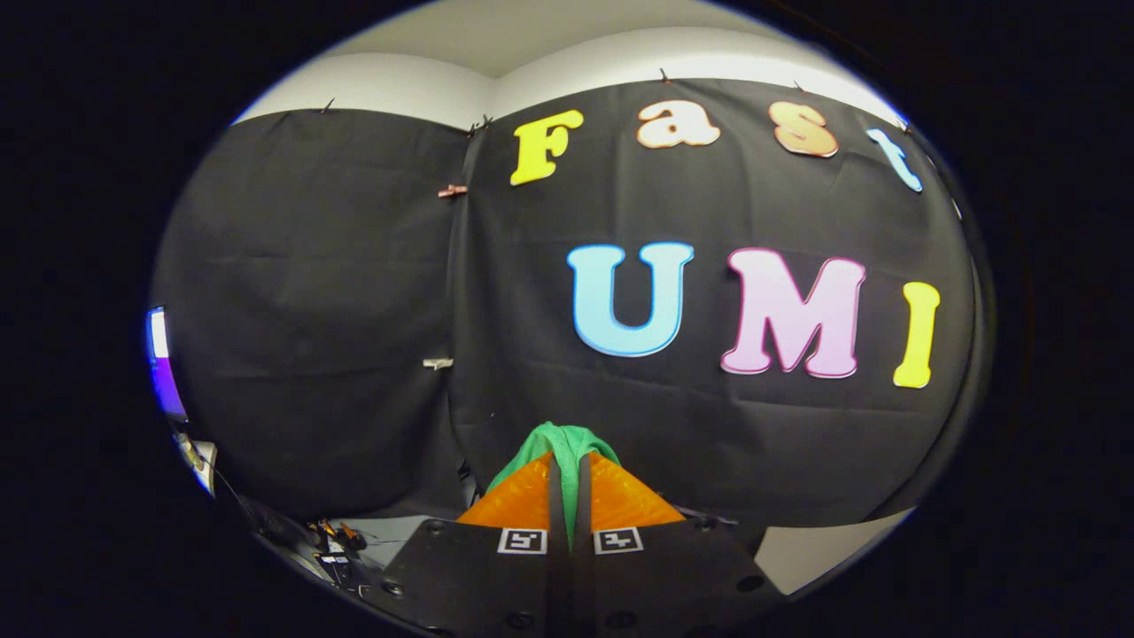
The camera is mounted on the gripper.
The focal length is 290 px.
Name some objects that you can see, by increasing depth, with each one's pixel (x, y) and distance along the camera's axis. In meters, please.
1. blue letter U: [596, 324], 0.756 m
2. yellow letter F: [540, 136], 0.812 m

